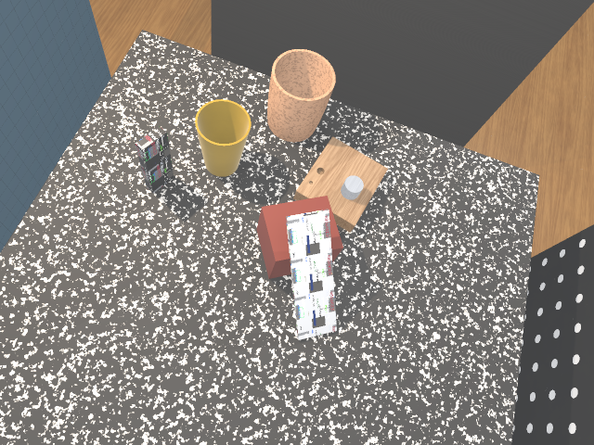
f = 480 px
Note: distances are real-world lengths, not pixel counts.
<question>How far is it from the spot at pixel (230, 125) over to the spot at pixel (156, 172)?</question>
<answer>around 0.130 metres</answer>
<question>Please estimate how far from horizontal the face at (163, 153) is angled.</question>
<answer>around 90 degrees</answer>
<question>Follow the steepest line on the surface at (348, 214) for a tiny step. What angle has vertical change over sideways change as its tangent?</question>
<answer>around 1 degree</answer>
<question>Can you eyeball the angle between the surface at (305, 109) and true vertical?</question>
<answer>around 1 degree</answer>
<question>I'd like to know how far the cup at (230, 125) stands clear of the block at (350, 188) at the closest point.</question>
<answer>around 0.097 metres</answer>
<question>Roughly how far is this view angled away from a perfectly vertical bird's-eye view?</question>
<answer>around 25 degrees</answer>
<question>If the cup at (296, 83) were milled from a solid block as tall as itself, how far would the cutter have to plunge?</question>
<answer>around 0.111 metres</answer>
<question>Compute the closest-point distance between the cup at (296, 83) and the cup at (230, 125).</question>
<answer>around 0.058 metres</answer>
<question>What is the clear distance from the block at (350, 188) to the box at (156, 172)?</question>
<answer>around 0.185 metres</answer>
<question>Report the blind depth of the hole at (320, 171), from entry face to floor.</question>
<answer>around 0.008 metres</answer>
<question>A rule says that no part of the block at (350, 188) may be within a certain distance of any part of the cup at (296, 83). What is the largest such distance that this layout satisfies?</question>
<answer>around 0.031 metres</answer>
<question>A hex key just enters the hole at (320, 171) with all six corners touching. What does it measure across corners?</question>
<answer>around 0.013 metres</answer>
